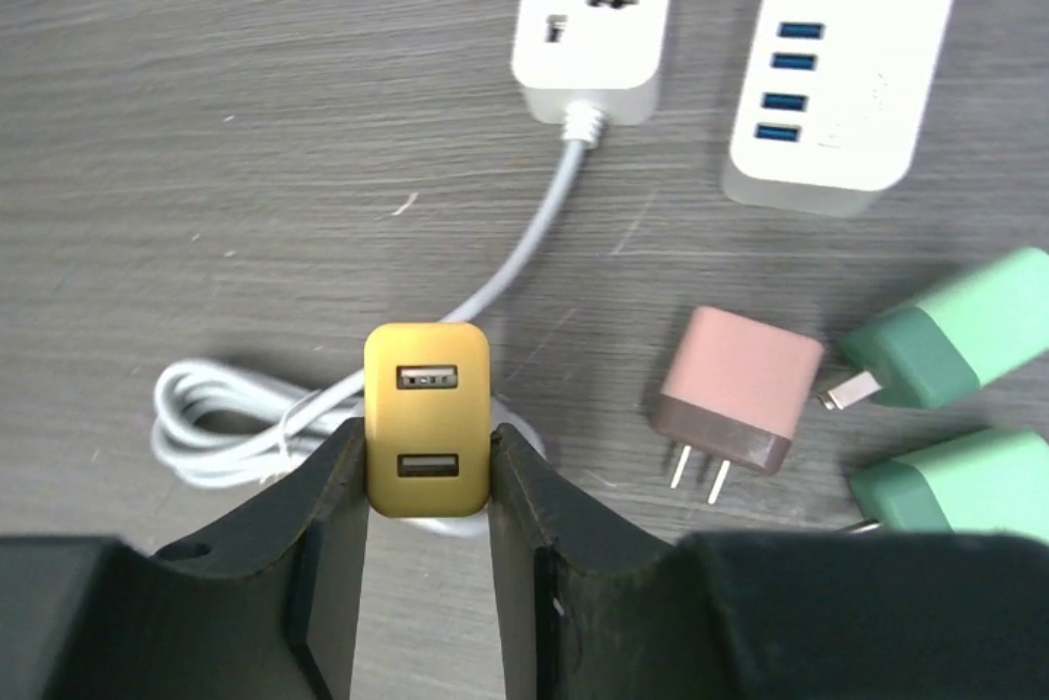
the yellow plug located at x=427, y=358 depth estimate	0.129m
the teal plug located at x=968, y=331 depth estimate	0.164m
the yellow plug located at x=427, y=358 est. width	0.026m
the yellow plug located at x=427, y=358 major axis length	0.040m
